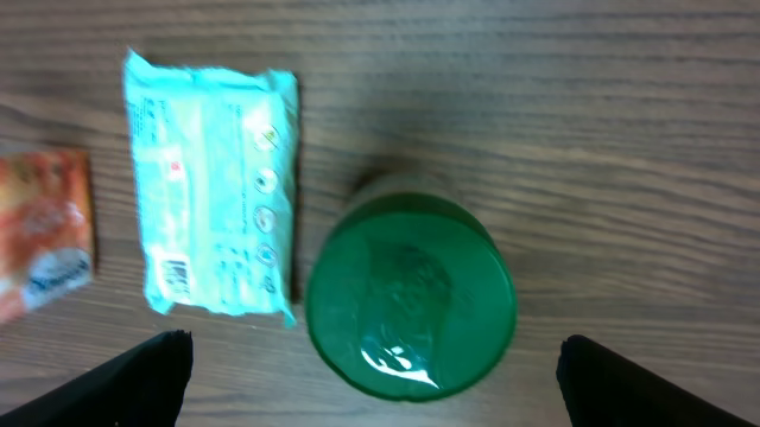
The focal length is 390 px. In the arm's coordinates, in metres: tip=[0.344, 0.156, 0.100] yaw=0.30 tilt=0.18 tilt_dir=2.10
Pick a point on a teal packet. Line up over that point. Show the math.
Teal packet: pixel (211, 114)
Spot straight below the gripper: (377, 325)
Gap right in the picture ~ -0.076 m
Gap up in the picture ~ 0.057 m
Picture right, in the arm's axes = (cos(yaw), sin(yaw)) = (cos(0.30), sin(0.30)) = (0.955, 0.296)
Picture up, in the arm's axes = (-sin(yaw), cos(yaw)) = (-0.296, 0.955)
Move = gap right * picture right + gap up * picture up = -0.076 * (0.955, 0.296) + 0.057 * (-0.296, 0.955) = (-0.089, 0.032) m
Target = tip + move = (0.344, 0.156) + (-0.089, 0.032) = (0.255, 0.188) m
Length of the move = sqrt((-0.089)**2 + 0.032**2) = 0.095 m
Already lined up (within 0.02 m)? 0.095 >= 0.02, so no
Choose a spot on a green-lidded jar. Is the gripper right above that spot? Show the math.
Green-lidded jar: pixel (412, 300)
Spot straight below the gripper: (377, 325)
Gap right in the picture ~ 0.009 m
Gap up in the picture ~ 0.008 m
Picture right, in the arm's axes = (cos(yaw), sin(yaw)) = (cos(0.30), sin(0.30)) = (0.955, 0.296)
Picture up, in the arm's axes = (-sin(yaw), cos(yaw)) = (-0.296, 0.955)
Move = gap right * picture right + gap up * picture up = 0.009 * (0.955, 0.296) + 0.008 * (-0.296, 0.955) = (0.006, 0.010) m
Target = tip + move = (0.344, 0.156) + (0.006, 0.010) = (0.350, 0.166) m
Length of the move = sqrt(0.006**2 + 0.010**2) = 0.012 m
Lined up (within 0.02 m)? 0.012 < 0.02, so yes
